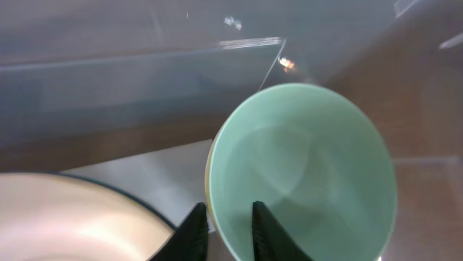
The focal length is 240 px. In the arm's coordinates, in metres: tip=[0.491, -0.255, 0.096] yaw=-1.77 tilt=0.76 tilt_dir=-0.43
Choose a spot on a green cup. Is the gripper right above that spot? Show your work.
Green cup: pixel (299, 159)
Going straight down, the gripper lands at: (216, 210)
Offset right in the picture: about 0.074 m
Offset up in the picture: about 0.037 m
Picture right, in the arm's axes = (cos(yaw), sin(yaw)) = (cos(-1.77), sin(-1.77)) = (-0.198, -0.980)
Picture up, in the arm's axes = (-sin(yaw), cos(yaw)) = (0.980, -0.198)
Move = offset right * picture right + offset up * picture up = 0.074 * (-0.198, -0.980) + 0.037 * (0.980, -0.198) = (0.022, -0.080) m
New position = tip + move = (0.491, -0.255) + (0.022, -0.080) = (0.513, -0.335) m
Length of the move = sqrt(0.022^2 + (-0.080)^2) = 0.083 m
Lined up (within 0.02 m)? 0.083 >= 0.02, so no
